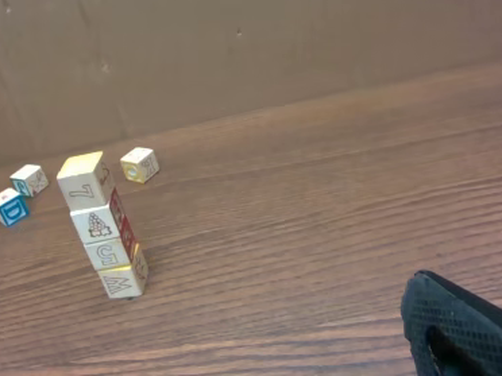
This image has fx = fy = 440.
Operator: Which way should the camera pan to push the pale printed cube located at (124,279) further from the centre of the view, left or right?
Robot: Right
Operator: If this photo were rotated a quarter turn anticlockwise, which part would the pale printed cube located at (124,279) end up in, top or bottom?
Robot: Bottom
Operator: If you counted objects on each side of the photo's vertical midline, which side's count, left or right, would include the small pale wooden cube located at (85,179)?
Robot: Left
